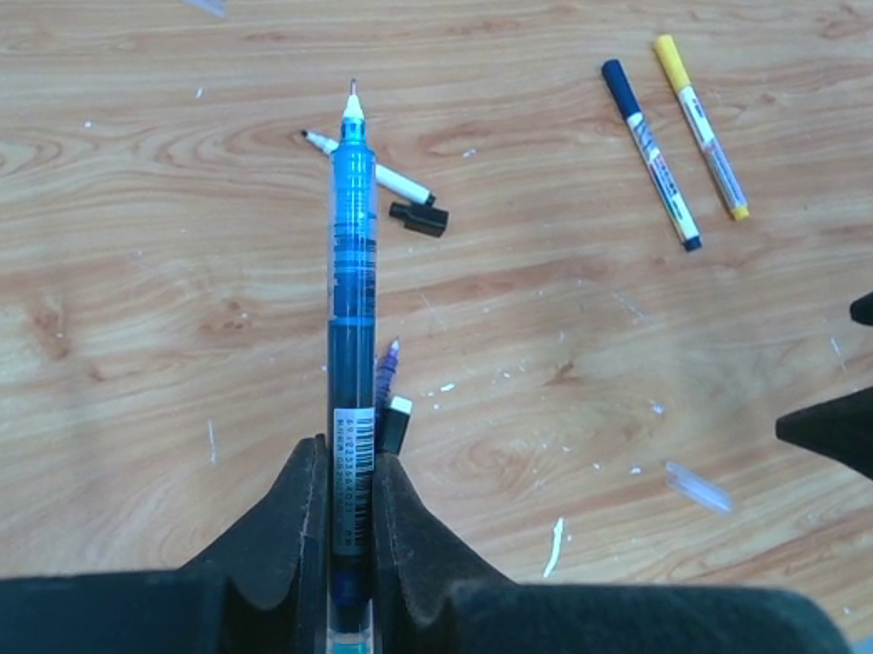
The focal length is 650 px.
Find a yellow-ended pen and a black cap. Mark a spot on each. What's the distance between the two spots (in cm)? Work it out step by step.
Yellow-ended pen: pixel (670, 59), depth ~ 45.3 cm
Black cap: pixel (424, 219), depth ~ 37.4 cm
Gap in the image plane ~ 22.6 cm
Depth gap = 45.3 - 37.4 = 7.9 cm
Total distance = sqrt(gap in the image plane**2 + depth gap**2) = sqrt(22.6**2 + 7.9**2) = 23.9 cm
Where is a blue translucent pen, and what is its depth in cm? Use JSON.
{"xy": [351, 259], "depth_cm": 12.6}
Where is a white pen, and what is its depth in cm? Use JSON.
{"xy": [391, 181], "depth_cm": 37.9}
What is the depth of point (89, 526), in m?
0.306
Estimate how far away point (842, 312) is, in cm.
45.2
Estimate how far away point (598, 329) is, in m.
0.399
